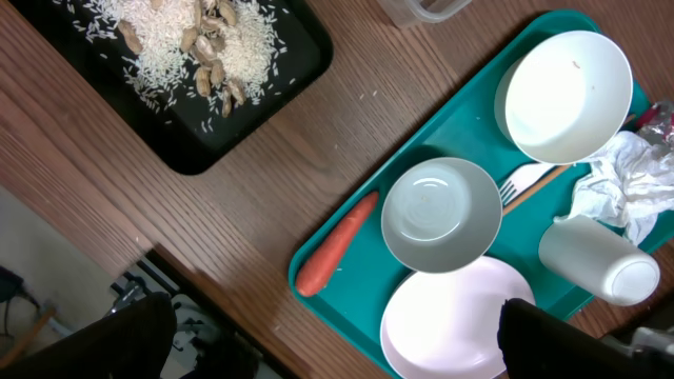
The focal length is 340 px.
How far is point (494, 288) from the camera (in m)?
0.41
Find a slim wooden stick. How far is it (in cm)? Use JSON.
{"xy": [555, 173], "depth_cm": 37.2}
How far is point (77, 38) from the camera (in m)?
0.31
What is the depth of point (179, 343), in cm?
37.6
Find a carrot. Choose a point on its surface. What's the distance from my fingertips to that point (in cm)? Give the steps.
Where the fingertips would meet: at (334, 311), depth ~ 9.5 cm
Carrot: at (317, 270), depth ~ 36.0 cm
Ahead = object depth - fingertip depth = 36.0 - 9.5 = 26.5 cm
Right of the fingertips ~ -2.1 cm
Down from the fingertips ~ 5.0 cm
Straight-line distance = sqrt(ahead**2 + right**2 + down**2) = sqrt(26.5**2 + (-2.1)**2 + 5.0**2) = 27.0 cm
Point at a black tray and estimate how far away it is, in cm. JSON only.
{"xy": [187, 147], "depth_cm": 34.4}
